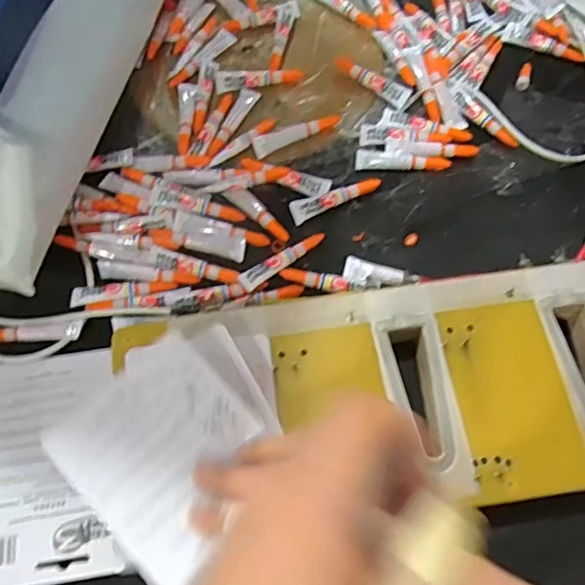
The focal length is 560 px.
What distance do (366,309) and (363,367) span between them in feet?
0.152

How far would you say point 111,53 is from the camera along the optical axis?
49.4cm

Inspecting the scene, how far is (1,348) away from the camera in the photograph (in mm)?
456

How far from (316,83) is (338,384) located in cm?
31.2

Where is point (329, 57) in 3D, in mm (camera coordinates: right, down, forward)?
(38, -240, 567)

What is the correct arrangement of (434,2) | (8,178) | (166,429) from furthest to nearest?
1. (434,2)
2. (8,178)
3. (166,429)

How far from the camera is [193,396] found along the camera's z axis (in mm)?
370

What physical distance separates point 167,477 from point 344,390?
13.9 centimetres

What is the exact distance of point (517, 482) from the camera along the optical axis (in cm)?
38.2

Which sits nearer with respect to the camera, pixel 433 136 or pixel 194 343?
pixel 194 343

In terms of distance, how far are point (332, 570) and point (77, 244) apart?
1.324ft

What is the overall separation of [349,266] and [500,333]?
135 mm

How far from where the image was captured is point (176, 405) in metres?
0.368

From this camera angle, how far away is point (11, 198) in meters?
0.411

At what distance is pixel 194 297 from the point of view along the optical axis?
1.534 feet

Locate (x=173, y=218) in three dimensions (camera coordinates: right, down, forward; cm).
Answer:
(-10.8, -6.7, 50.2)

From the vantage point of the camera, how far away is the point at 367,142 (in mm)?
535

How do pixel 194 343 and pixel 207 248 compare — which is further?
pixel 207 248

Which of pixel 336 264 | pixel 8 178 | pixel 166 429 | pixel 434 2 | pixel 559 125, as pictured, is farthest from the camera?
pixel 434 2

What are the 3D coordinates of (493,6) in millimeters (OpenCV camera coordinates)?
(216, -308, 599)

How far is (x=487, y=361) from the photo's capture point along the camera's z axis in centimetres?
41.5

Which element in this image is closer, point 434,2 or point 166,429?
point 166,429

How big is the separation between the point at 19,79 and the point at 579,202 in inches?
19.25
